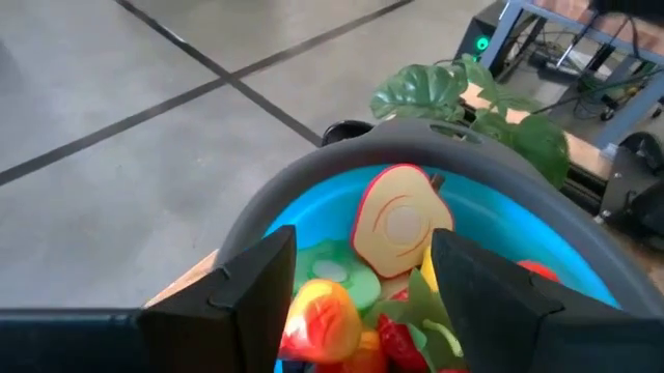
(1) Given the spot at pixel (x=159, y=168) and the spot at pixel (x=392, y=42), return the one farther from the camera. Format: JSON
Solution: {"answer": "spot at pixel (x=392, y=42)"}
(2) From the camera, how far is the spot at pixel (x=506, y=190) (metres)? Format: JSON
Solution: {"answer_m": 0.19}
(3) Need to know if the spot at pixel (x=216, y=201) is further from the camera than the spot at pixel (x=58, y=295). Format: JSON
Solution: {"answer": true}
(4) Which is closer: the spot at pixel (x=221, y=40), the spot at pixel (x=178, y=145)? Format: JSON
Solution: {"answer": "spot at pixel (x=178, y=145)"}
